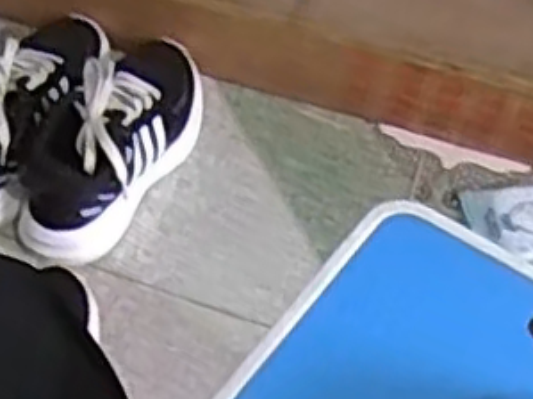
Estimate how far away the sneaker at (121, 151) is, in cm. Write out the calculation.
Edge pixels: (183, 47), (30, 250)
True size parallel to the image plane ≈ 22.4 cm
Size in the image = √((183 - 30)² + (250 - 47)²) = 254 px
Focal length ≈ 1070 px
Depth = focal length · true size / size in the image = 1070 · 22.4 / 254 = 94.4 cm
